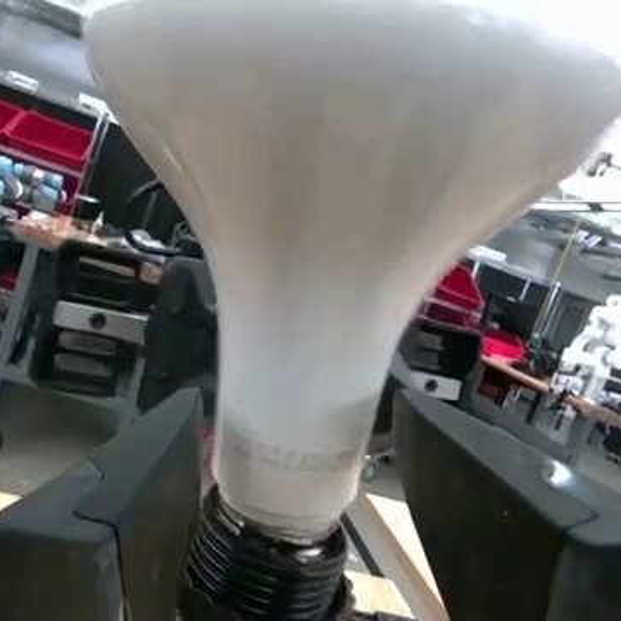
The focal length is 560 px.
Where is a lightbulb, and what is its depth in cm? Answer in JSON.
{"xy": [354, 130], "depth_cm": 8.2}
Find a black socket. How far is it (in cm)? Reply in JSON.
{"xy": [257, 577], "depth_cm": 11.2}
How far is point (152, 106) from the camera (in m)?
0.09
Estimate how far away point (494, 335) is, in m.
3.98
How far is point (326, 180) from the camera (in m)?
0.09
